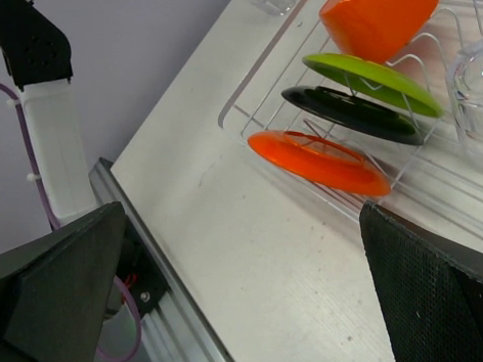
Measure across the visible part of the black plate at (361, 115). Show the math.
Physical size ≈ 13.5 cm
Edges: (286, 90), (421, 135)
Size in the image = √((421 - 286)² + (135 - 90)²) = 142 px
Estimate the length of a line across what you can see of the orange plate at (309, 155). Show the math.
Physical size ≈ 14.0 cm
Edges: (251, 135), (389, 187)
Size in the image = √((389 - 251)² + (187 - 135)²) = 147 px
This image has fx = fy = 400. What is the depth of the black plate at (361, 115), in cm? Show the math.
Distance = focal length × physical size / size in the image = 400 × 13.5 / 142 = 38.0 cm
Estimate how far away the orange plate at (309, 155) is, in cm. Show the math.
Distance = focal length × physical size / size in the image = 400 × 14.0 / 147 = 38.1 cm
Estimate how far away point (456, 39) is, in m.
0.456
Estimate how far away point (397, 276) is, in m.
0.112
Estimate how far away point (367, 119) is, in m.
0.356
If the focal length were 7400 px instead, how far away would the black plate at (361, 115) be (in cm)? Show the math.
Distance = focal length × physical size / size in the image = 7400 × 13.5 / 142 = 703.5 cm
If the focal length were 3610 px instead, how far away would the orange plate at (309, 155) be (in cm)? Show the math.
Distance = focal length × physical size / size in the image = 3610 × 14.0 / 147 = 343.8 cm
